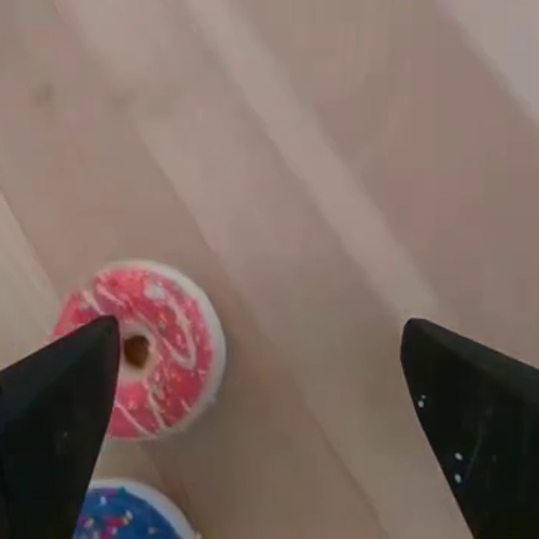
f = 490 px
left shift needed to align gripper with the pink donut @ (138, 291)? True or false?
true
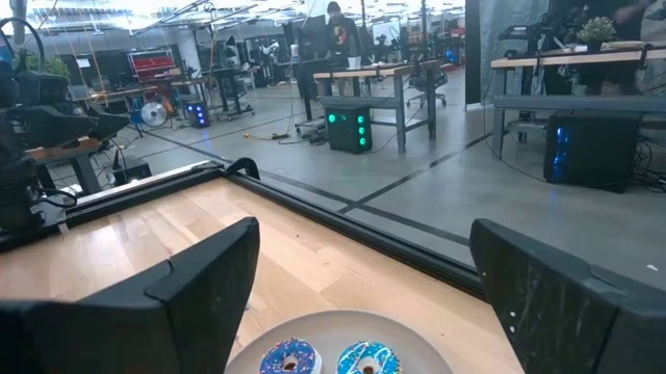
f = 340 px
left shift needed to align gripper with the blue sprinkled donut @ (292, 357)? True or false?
true
